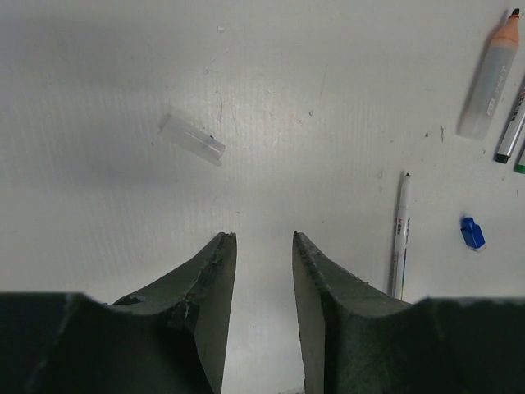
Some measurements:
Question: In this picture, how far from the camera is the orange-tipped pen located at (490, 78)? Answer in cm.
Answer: 26.1 cm

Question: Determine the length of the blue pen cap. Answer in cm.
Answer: 3.7 cm

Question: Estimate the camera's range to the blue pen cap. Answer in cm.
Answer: 30.7 cm

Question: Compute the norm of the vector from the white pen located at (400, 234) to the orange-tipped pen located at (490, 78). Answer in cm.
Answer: 14.8 cm

